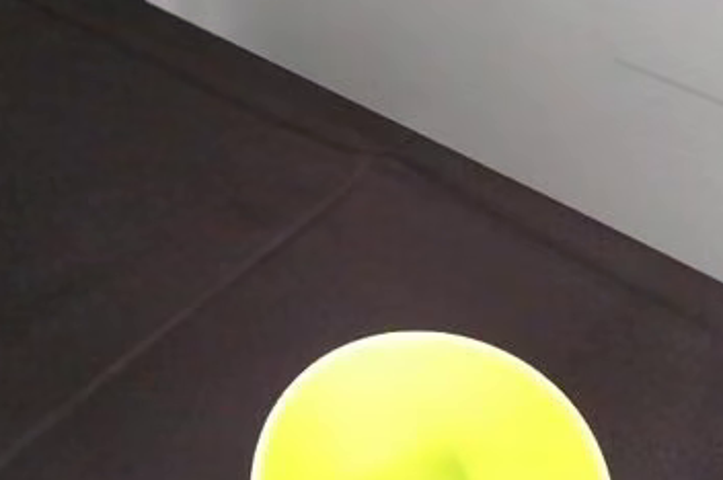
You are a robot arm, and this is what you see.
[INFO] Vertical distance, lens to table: 28.3 cm
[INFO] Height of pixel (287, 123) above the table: 0.0 cm
